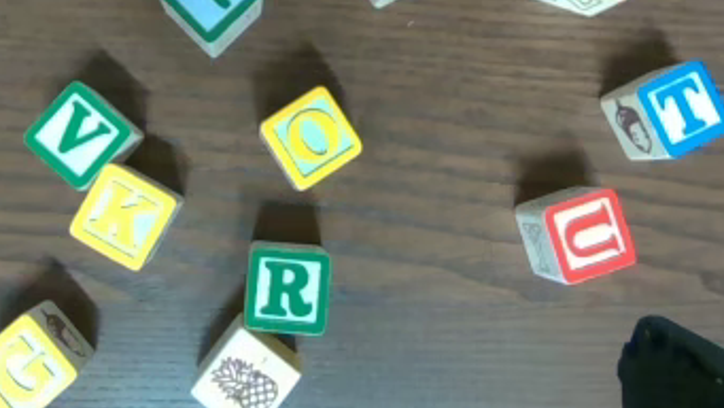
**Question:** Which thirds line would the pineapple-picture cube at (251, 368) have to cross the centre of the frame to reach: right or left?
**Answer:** right

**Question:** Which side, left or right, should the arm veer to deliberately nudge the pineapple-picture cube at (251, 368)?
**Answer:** left

